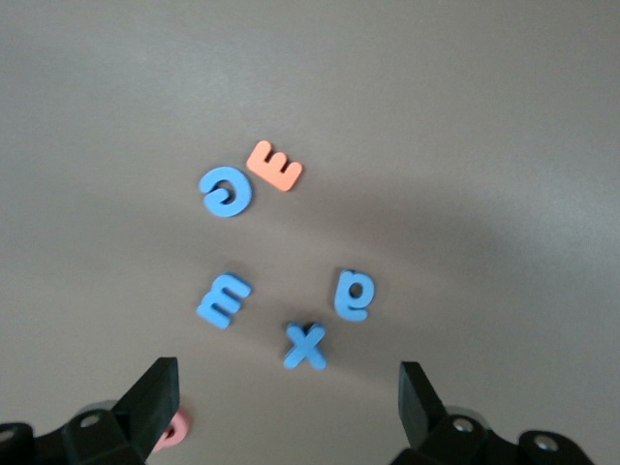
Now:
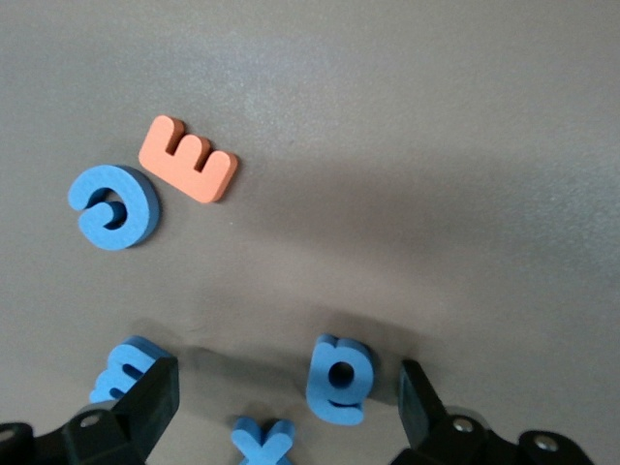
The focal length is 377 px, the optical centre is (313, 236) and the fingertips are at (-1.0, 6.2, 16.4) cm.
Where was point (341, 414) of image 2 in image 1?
[354, 314]
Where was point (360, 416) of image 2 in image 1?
[365, 314]
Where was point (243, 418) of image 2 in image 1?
[293, 321]
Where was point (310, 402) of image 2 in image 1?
[337, 307]
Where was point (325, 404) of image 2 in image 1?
[345, 308]
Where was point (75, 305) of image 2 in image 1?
[192, 251]
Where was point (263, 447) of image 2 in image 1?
[306, 337]
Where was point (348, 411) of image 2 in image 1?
[358, 312]
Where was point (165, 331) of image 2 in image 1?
[248, 268]
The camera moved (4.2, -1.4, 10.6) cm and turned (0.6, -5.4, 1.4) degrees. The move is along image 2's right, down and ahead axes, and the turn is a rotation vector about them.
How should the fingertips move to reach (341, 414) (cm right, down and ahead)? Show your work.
In image 1: (354, 314)
Lens distortion: small
Corrected for the turn = (354, 314) rotated by (-0.6, 5.4, -1.4) degrees = (393, 318)
Shift in y = 318 − 414 = -96 px
Pixels from centre = 318 − 236 = 82 px
Depth = (focal length × move down − pixels from centre × move ahead) / shift = (377 × (-1.4) − 82 × 10.6) / (-96) = (-527.8 − 869.2) / (-96) = -1397 / (-96) = 14.6 cm
Right of the camera = (x − centre x) × depth / focal length = (341 − 313) × 14.6 / 377 = 1.1 cm
Down from the camera = (y − centre y) × depth / focal length = (414 − 236) × 14.6 / 377 = 6.9 cm
Offset = (right, down, depth) − fingertips = (1.1, 6.9, 14.6) − (-1.0, 6.2, 16.4) = (2.1, 0.7, -1.8) cm
Between the fingers? maybe
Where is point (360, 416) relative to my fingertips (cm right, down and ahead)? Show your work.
In image 1: (365, 314)
Lens distortion: small
Corrected for the turn = (365, 314) rotated by (-0.6, 5.4, -1.4) degrees = (404, 318)
Shift in y = 318 − 416 = -98 px
Pixels from centre = 318 − 236 = 82 px
Depth = (focal length × move down − pixels from centre × move ahead) / shift = (377 × (-1.4) − 82 × 10.6) / (-98) = (-527.8 − 869.2) / (-98) = -1397 / (-98) = 14.3 cm
Right of the camera = (x − centre x) × depth / focal length = (360 − 313) × 14.3 / 377 = 1.8 cm
Down from the camera = (y − centre y) × depth / focal length = (416 − 236) × 14.3 / 377 = 6.8 cm
Offset = (right, down, depth) − fingertips = (1.8, 6.8, 14.3) − (-1.0, 6.2, 16.4) = (2.8, 0.6, -2.1) cm
Between the fingers? maybe
